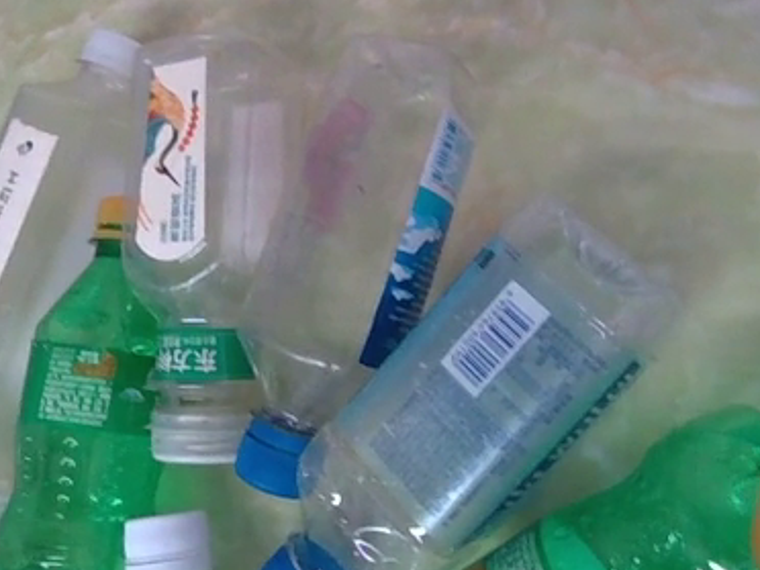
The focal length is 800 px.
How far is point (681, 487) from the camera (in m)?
0.208
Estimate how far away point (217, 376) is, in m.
0.291
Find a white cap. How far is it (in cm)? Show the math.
Pixel: (168, 546)
Edges: (126, 552), (209, 542)
Size in the image = √((209 − 126)² + (552 − 542)²) = 84 px
Physical size ≈ 2.9 cm
Depth = focal length × physical size / size in the image = 800 × 2.9 / 84 = 27.6 cm
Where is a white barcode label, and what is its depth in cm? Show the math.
Pixel: (509, 321)
Edges: (458, 379), (532, 297)
Size in the image = √((532 − 458)² + (379 − 297)²) = 110 px
Physical size ≈ 3.2 cm
Depth = focal length × physical size / size in the image = 800 × 3.2 / 110 = 23.3 cm
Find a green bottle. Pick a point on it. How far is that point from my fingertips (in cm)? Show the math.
Where the fingertips would meet: pixel (355, 513), depth ≈ 9.3 cm
Green bottle: pixel (86, 466), depth ≈ 29.4 cm
Ahead = object depth − fingertip depth = 29.4 − 9.3 = 20.1 cm
Right of the fingertips ≈ -9.6 cm
Down from the fingertips ≈ 6.2 cm
Distance = √(ahead² + right² + down²) = √(20.1² + (-9.6)² + 6.2²) = 23.1 cm
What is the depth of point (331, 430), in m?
0.251
